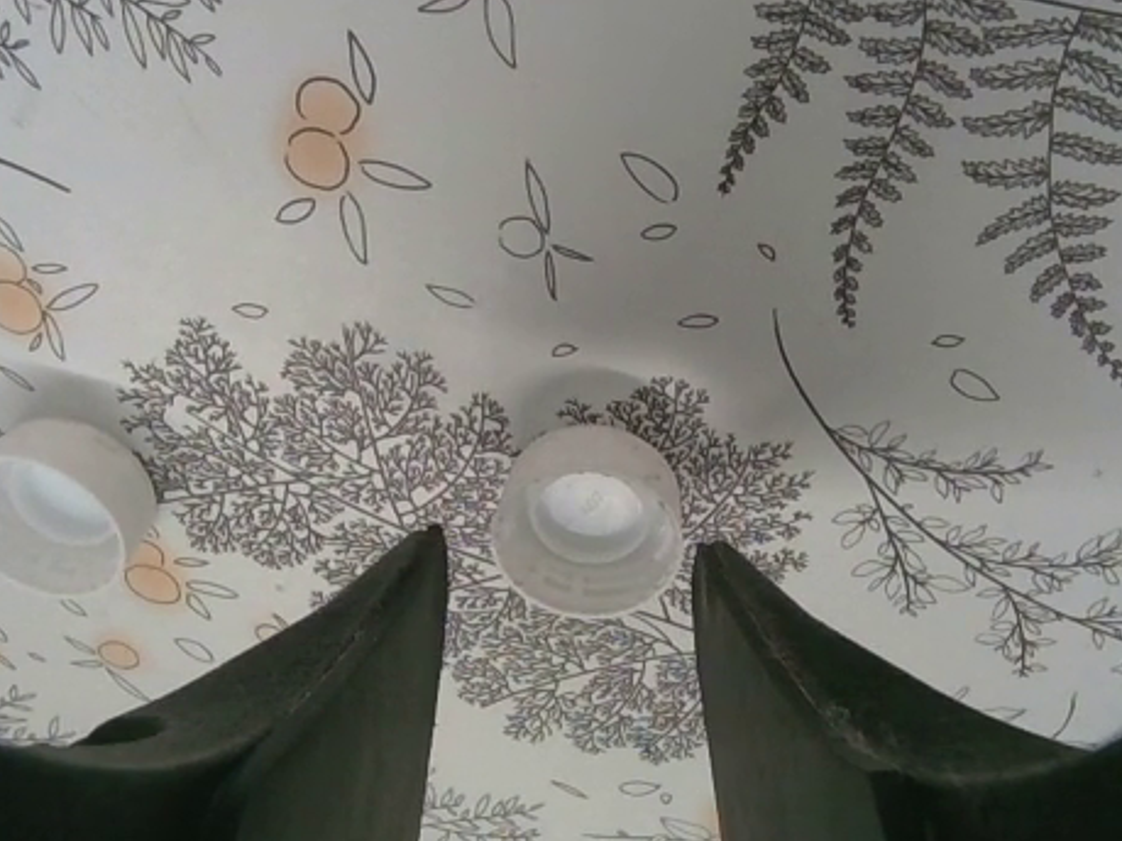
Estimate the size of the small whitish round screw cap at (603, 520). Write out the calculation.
Actual size ≈ 3.1 cm
Edges: (495, 520), (678, 520)
Size in the image = 678 − 495 = 183 px
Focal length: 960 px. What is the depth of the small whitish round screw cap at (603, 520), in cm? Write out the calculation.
Distance from the camera = focal length × actual size / size in the image = 960 × 3.1 / 183 = 16.3 cm
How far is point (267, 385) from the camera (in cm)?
16.1
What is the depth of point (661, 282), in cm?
14.4
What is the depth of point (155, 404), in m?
0.165
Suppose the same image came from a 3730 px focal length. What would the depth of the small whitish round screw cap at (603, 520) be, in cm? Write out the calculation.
Distance from the camera = focal length × actual size / size in the image = 3730 × 3.1 / 183 = 63.2 cm
